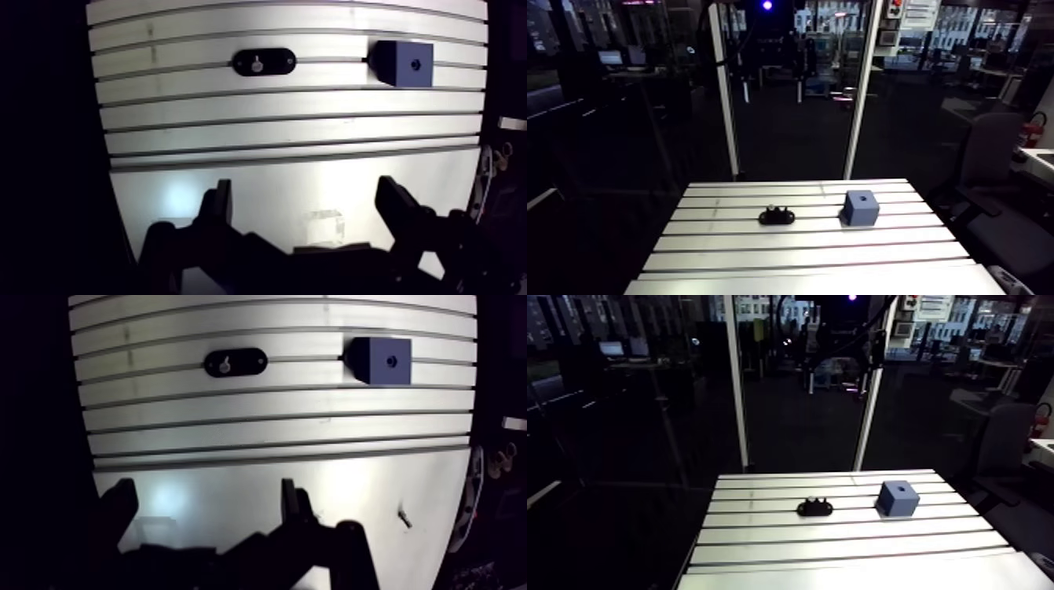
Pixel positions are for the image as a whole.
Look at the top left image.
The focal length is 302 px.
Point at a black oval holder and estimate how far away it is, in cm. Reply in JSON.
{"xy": [278, 61], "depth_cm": 47.5}
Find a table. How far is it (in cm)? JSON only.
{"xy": [274, 130], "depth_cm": 52.8}
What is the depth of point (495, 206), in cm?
178.5
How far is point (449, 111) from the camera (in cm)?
52.2
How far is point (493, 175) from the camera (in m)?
1.594
